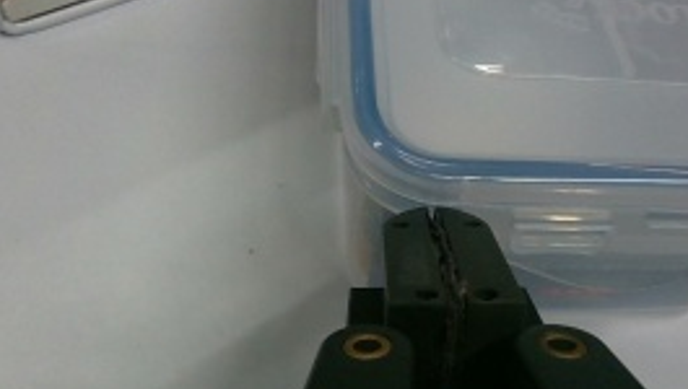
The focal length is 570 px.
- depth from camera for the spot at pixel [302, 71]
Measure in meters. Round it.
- 0.21 m
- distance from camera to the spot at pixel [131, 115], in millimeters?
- 193 mm
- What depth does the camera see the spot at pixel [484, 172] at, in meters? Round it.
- 0.11 m
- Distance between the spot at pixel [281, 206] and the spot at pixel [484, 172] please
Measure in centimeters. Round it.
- 8 cm
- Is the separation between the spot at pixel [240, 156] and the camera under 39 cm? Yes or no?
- yes
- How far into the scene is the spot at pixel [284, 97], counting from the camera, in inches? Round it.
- 8 in
